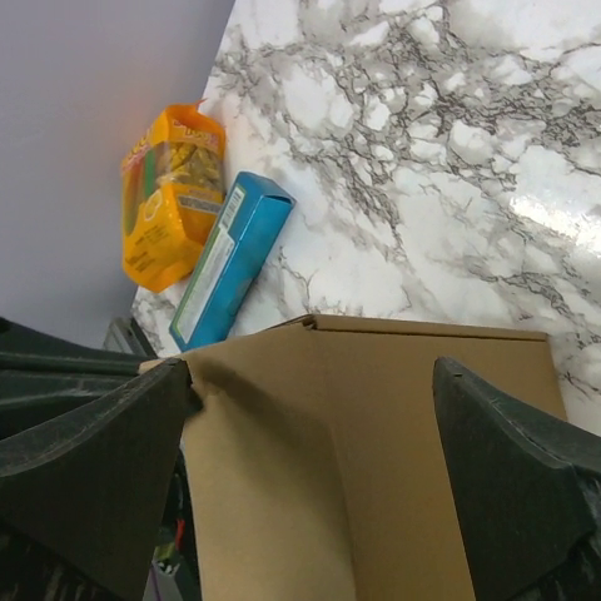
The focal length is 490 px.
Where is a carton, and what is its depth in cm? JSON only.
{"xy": [233, 257], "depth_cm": 44.7}
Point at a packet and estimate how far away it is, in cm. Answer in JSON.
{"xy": [169, 194], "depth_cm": 48.1}
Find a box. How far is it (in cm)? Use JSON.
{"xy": [363, 465], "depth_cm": 14.5}
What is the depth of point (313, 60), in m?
0.45
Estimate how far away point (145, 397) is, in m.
0.11
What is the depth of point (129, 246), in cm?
52.9
